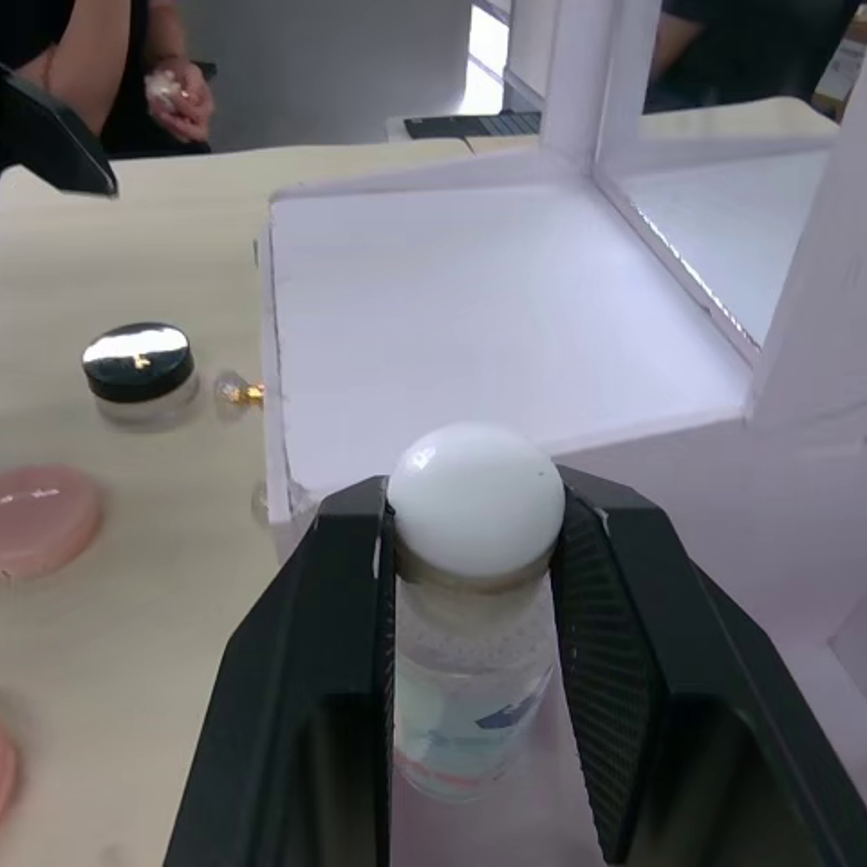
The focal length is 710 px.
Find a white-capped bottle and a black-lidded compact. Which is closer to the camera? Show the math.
White-capped bottle: at (477, 506), depth ≈ 8.4 cm
Black-lidded compact: at (141, 371), depth ≈ 34.8 cm
Compare the depths: 8.4 < 34.8
Closer: white-capped bottle
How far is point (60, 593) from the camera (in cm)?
28.3
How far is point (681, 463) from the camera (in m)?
0.172
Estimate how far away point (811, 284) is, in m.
0.143
